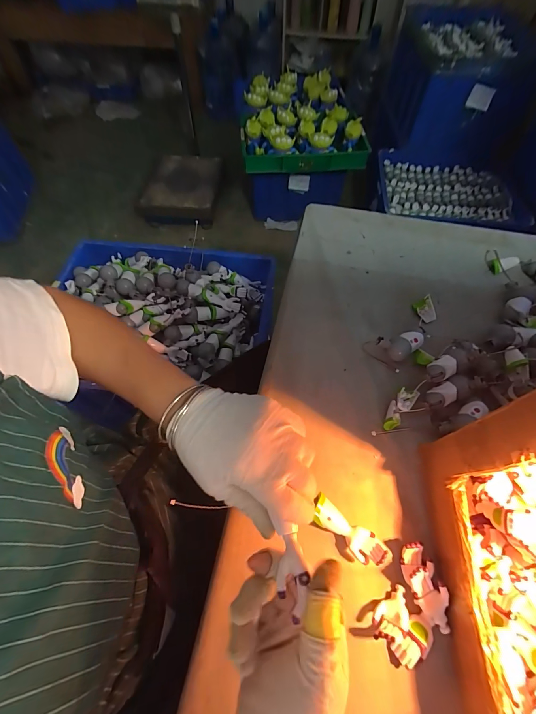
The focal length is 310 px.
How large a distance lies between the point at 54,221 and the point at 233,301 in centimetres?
165.8

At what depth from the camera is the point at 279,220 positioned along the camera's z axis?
5.691 ft

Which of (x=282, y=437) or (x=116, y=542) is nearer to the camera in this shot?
(x=282, y=437)

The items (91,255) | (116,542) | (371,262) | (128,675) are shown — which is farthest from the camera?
(91,255)

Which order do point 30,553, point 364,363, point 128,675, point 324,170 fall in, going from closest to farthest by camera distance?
1. point 30,553
2. point 128,675
3. point 364,363
4. point 324,170

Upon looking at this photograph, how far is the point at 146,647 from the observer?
334 mm

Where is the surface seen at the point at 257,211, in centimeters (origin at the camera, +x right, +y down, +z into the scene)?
(-6.1, -81.6, 173.2)

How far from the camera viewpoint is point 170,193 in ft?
5.598

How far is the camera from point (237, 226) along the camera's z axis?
1814mm

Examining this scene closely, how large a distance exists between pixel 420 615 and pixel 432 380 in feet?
0.885

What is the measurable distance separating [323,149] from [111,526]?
5.170ft

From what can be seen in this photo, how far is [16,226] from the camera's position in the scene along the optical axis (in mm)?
1652

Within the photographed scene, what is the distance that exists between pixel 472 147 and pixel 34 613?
6.716ft

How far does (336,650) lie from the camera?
0.186 metres

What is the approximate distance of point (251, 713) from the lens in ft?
0.643

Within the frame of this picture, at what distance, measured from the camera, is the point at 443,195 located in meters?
1.411

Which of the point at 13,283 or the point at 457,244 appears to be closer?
the point at 13,283

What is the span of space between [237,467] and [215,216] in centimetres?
183.5

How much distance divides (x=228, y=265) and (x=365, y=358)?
48.4cm

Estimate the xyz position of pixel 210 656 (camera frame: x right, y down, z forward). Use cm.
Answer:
(-5.8, 30.2, 31.1)

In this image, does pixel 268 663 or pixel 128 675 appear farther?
pixel 128 675

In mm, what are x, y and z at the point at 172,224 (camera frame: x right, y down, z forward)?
(-522, -725, 1686)

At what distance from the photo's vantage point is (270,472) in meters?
0.222
